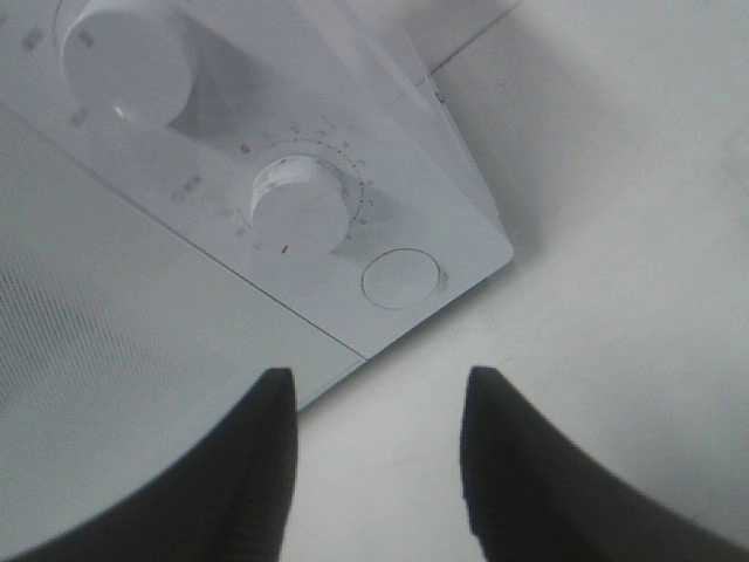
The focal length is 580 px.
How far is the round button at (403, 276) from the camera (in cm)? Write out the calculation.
Actual size ≈ 3.5 cm
Opposite edges: (366, 295), (435, 261)
Size in pixels = √((435 − 366)² + (295 − 261)²) = 77 px
Depth = focal length × actual size / size in pixels = 580 × 3.5 / 77 = 26.4 cm
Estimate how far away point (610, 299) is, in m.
0.24
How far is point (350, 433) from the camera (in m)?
0.30
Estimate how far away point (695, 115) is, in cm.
26.6
